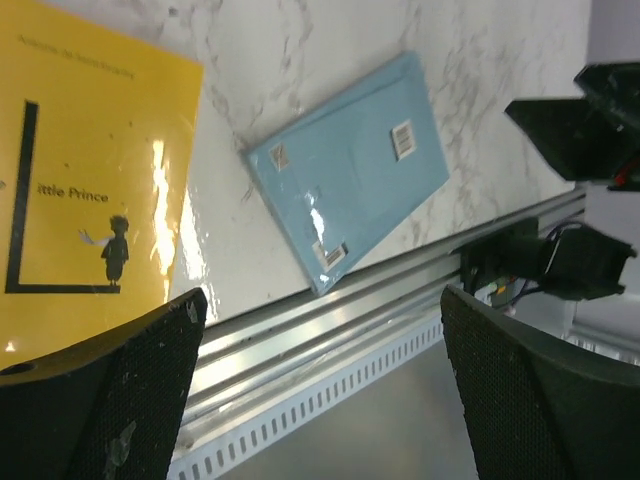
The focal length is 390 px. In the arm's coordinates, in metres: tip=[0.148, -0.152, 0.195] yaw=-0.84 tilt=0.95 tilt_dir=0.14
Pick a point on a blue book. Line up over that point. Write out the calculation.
Blue book: pixel (347, 170)
Where the gripper would land: (178, 241)
Gap right in the image: about 0.155 m
Gap up in the image: about 0.054 m
Image right, in the arm's axes = (cos(yaw), sin(yaw)) = (cos(-0.84), sin(-0.84)) = (0.667, -0.745)
Image up, in the arm's axes = (-sin(yaw), cos(yaw)) = (0.745, 0.667)
Move = gap right * image right + gap up * image up = 0.155 * (0.667, -0.745) + 0.054 * (0.745, 0.667) = (0.144, -0.079) m
Goal = tip + move = (0.148, -0.152) + (0.144, -0.079) = (0.292, -0.231) m
Length of the move = sqrt(0.144^2 + (-0.079)^2) = 0.164 m
Lined up before moving (within 0.02 m)? 0.164 >= 0.02, so no
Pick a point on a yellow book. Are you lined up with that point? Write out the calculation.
Yellow book: pixel (98, 105)
Where the gripper would land: (178, 241)
Gap right in the image: about -0.048 m
Gap up in the image: about 0.089 m
Image right, in the arm's axes = (cos(yaw), sin(yaw)) = (cos(-0.84), sin(-0.84)) = (0.667, -0.745)
Image up, in the arm's axes = (-sin(yaw), cos(yaw)) = (0.745, 0.667)
Move = gap right * image right + gap up * image up = -0.048 * (0.667, -0.745) + 0.089 * (0.745, 0.667) = (0.034, 0.095) m
Goal = tip + move = (0.148, -0.152) + (0.034, 0.095) = (0.182, -0.057) m
Length of the move = sqrt(0.034^2 + 0.095^2) = 0.101 m
Lined up (within 0.02 m)? 0.101 >= 0.02, so no
